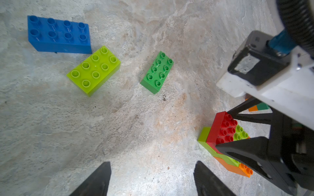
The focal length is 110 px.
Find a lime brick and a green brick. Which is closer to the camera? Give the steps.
Lime brick: pixel (93, 70), depth ≈ 14.1 cm
Green brick: pixel (157, 72), depth ≈ 17.7 cm
Comparison: 14.1 < 17.7
Closer: lime brick
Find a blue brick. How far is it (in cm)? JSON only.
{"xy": [59, 35], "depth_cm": 13.3}
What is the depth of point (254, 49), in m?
0.090
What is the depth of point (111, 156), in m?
0.147
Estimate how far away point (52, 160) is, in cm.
12.5
